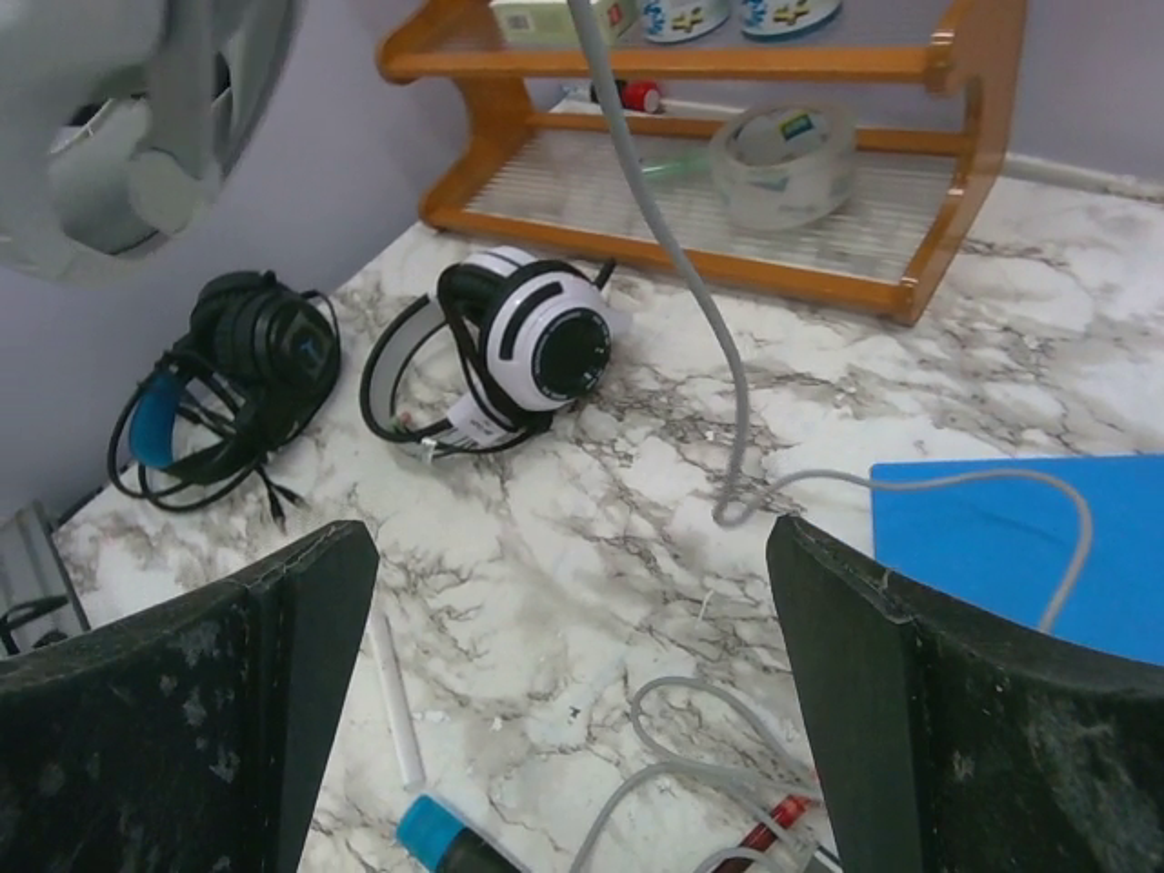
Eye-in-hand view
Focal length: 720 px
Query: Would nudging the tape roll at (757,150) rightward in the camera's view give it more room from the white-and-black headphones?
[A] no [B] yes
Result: [B] yes
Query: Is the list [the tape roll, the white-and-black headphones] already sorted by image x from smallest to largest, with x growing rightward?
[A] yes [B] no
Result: [B] no
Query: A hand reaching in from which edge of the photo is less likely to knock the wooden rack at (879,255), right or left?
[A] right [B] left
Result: [B] left
